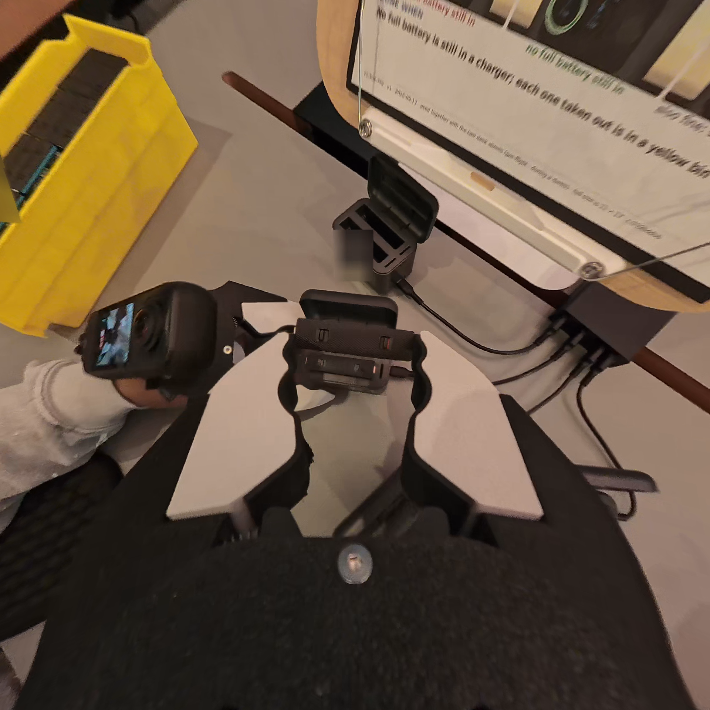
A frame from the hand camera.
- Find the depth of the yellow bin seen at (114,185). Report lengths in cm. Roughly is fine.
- Measured from the camera, the yellow bin seen at (114,185) is 30 centimeters away.
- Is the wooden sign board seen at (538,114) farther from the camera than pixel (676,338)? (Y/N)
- N
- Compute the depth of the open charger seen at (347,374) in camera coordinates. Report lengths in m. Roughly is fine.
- Measured from the camera, the open charger seen at (347,374) is 0.24 meters away.
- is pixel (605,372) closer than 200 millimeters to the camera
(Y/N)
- N
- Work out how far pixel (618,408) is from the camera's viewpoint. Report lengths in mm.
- The estimated depth of pixel (618,408) from the camera is 269 millimeters.
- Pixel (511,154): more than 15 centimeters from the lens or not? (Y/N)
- Y
